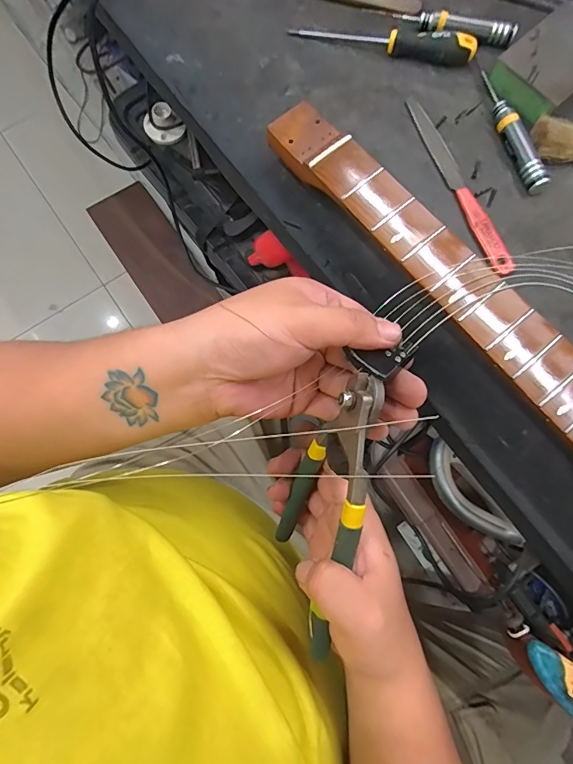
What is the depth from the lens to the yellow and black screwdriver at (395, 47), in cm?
38.5
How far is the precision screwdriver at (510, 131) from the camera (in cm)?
36.9
